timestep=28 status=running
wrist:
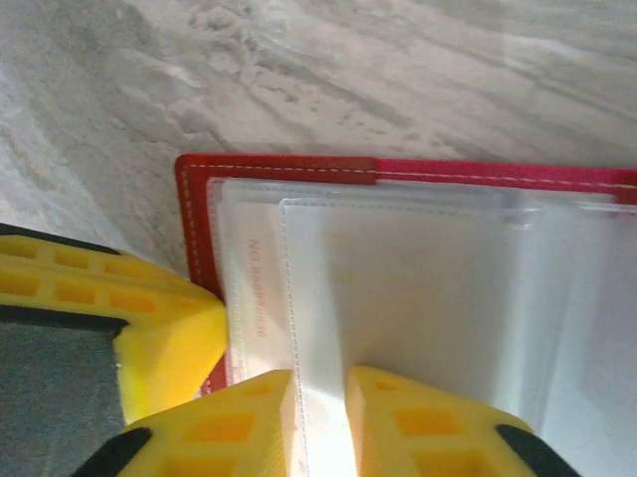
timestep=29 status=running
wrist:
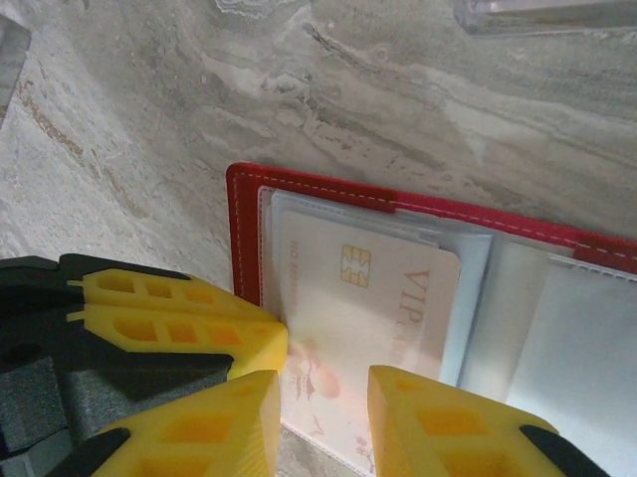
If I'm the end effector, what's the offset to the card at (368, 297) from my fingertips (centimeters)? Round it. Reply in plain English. It needs 1 centimeter right, 1 centimeter up and 2 centimeters forward.
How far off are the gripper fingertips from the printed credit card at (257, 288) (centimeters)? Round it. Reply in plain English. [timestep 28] 3 centimeters.
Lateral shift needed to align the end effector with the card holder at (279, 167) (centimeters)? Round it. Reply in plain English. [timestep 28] About 1 centimeter left, I think.
